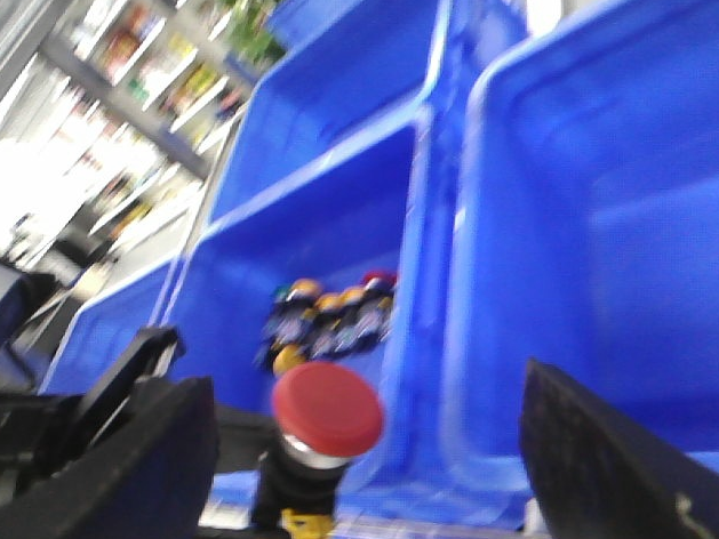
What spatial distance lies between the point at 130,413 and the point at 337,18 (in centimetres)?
71.4

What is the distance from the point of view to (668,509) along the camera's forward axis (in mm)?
67

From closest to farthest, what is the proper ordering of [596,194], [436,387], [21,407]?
[21,407] → [436,387] → [596,194]

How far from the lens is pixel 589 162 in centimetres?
50.4

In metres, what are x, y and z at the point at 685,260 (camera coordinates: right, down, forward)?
(0.245, -0.007, 0.429)

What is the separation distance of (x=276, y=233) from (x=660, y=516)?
2.173 ft

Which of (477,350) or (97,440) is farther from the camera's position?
(477,350)

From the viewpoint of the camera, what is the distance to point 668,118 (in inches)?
17.74

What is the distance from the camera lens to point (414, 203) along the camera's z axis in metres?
0.434

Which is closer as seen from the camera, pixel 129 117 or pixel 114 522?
pixel 114 522

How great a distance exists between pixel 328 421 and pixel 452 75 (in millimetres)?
429

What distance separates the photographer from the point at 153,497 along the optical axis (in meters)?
0.087

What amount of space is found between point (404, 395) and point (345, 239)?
1.162ft

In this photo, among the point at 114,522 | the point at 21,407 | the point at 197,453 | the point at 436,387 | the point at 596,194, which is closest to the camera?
the point at 114,522

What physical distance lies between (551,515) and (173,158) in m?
1.363

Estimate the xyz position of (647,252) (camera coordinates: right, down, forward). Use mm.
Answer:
(229, -13, 452)

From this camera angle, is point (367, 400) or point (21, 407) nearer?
point (367, 400)

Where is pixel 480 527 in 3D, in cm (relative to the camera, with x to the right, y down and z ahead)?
(9.2, 19.5, 43.4)

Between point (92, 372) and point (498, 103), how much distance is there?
0.935 m

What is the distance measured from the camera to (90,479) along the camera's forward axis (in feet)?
0.254

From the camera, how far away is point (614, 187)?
0.502 metres

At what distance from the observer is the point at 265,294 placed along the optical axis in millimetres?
816

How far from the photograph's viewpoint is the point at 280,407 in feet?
0.594
